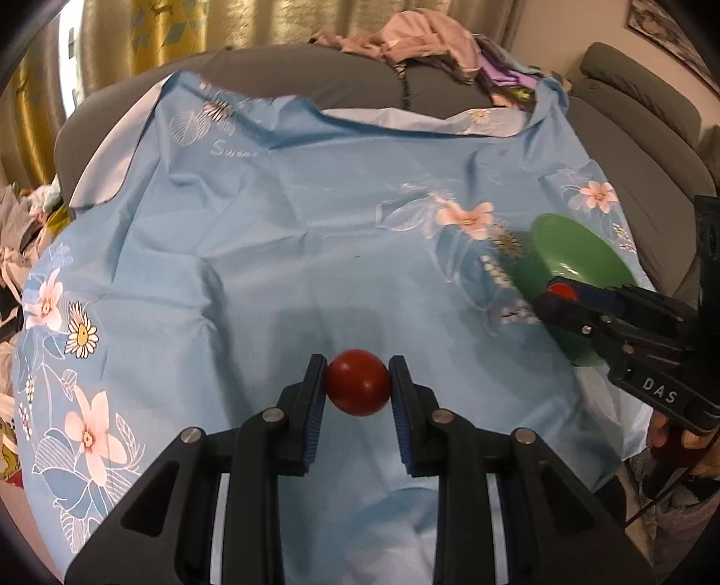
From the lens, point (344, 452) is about 6.9 in away.
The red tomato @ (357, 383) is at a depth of 4.0 in.
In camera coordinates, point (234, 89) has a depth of 13.0 in.
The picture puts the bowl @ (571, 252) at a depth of 12.1 in.
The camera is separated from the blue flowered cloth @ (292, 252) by 10.4 in.
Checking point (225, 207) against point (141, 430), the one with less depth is point (141, 430).
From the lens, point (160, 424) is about 6.1 in away.
